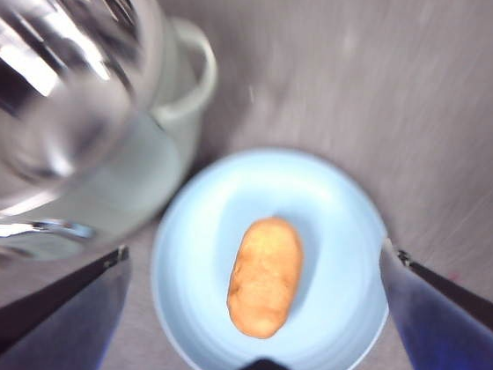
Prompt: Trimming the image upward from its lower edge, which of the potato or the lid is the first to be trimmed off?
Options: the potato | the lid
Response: the potato

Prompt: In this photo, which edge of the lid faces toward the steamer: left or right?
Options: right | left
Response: right

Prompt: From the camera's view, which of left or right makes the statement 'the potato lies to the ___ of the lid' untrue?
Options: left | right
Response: left

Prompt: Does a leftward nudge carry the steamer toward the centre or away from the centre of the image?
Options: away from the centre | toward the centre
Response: away from the centre

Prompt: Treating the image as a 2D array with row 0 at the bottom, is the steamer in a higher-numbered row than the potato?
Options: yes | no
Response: yes

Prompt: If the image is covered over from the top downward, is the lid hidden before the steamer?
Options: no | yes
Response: yes

